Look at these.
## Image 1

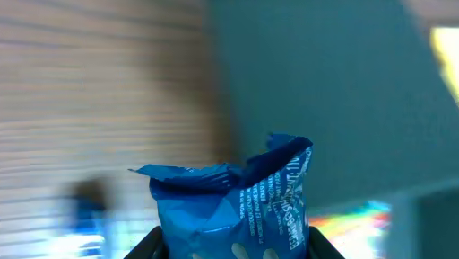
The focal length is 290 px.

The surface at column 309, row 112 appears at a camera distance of two hundred two millimetres.
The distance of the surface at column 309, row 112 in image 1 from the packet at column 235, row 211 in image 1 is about one hundred forty-four millimetres.
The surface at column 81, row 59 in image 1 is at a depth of two hundred fourteen millimetres.
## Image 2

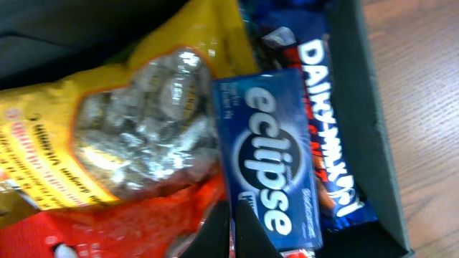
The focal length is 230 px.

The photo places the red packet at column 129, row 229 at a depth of one hundred eleven millimetres.
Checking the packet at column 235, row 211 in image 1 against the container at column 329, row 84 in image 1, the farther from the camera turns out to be the container.
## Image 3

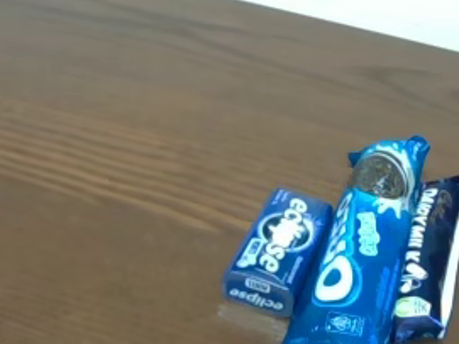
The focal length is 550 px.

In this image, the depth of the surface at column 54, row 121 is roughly four hundred eighteen millimetres.
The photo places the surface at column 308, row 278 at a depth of two hundred seventy-four millimetres.
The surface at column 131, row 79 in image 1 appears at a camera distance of two hundred twenty-three millimetres.
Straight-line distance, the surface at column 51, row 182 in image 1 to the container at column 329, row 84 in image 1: two hundred sixteen millimetres.
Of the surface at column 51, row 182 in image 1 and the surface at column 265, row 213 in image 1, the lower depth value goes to the surface at column 265, row 213 in image 1.
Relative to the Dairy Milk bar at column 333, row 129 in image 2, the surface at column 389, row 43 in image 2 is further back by seventy-three millimetres.
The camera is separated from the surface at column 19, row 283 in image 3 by three hundred one millimetres.
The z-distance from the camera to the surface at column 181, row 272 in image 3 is three hundred eleven millimetres.
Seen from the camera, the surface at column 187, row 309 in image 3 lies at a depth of two hundred ninety millimetres.
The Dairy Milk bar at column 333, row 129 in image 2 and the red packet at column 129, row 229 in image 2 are one hundred ten millimetres apart.
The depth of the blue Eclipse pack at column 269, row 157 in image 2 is ninety-five millimetres.
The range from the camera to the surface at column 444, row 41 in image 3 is five hundred seventy-seven millimetres.
